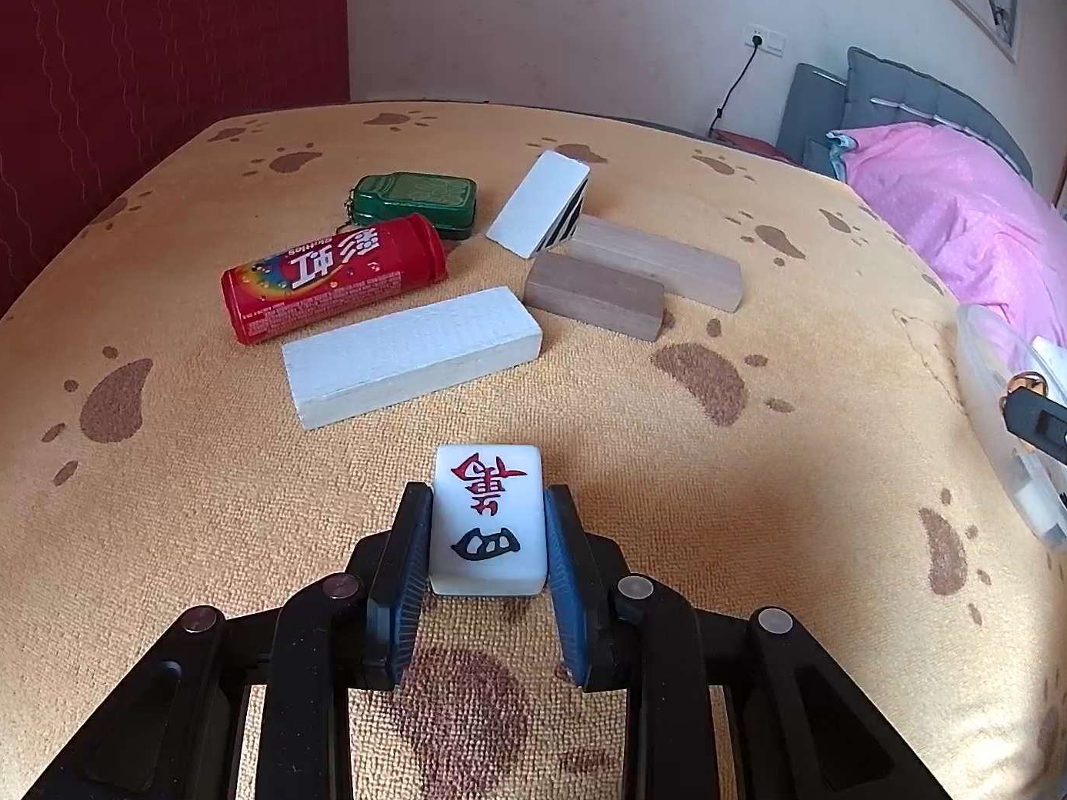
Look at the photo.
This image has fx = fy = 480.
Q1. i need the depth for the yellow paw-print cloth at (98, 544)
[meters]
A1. approximately 0.109 meters

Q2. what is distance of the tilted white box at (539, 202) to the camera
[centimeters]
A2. approximately 22.6 centimeters

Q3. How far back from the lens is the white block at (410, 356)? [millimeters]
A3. approximately 157 millimeters

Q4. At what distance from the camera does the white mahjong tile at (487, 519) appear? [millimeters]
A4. approximately 113 millimeters

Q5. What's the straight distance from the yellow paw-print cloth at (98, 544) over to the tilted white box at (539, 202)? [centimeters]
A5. approximately 23.9 centimeters

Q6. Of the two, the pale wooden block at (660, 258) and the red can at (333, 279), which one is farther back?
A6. the pale wooden block

